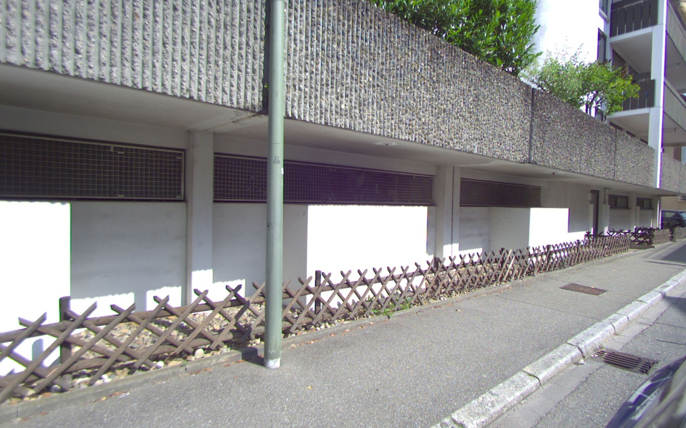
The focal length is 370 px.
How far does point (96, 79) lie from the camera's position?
2.47 metres

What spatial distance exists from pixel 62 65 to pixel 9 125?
70.0 inches

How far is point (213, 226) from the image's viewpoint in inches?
186

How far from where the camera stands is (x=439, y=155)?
20.7ft

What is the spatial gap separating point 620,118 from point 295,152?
1540 cm

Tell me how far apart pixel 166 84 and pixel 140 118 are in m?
1.52

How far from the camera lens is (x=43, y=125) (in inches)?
141

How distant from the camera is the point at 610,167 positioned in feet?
30.7

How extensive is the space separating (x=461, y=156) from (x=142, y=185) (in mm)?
4765

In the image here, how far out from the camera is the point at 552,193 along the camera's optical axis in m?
11.3

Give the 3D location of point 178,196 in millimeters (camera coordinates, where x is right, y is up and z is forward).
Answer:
(-1970, 198, 4479)

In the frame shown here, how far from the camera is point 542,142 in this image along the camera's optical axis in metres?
6.78

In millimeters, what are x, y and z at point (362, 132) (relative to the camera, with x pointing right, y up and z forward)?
(226, 901, 4293)

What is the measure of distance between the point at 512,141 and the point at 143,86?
213 inches

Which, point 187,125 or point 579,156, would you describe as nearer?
point 187,125

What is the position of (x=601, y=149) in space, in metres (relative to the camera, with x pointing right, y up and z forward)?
(6.15, 1.48, 8.86)

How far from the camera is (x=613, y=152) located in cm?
946

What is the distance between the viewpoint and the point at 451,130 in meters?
4.94

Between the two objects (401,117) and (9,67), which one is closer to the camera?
(9,67)

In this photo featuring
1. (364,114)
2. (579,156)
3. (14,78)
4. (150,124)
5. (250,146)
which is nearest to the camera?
(14,78)

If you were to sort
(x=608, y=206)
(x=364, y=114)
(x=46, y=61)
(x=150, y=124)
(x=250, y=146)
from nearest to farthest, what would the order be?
(x=46, y=61)
(x=364, y=114)
(x=150, y=124)
(x=250, y=146)
(x=608, y=206)

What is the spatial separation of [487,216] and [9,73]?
864 centimetres
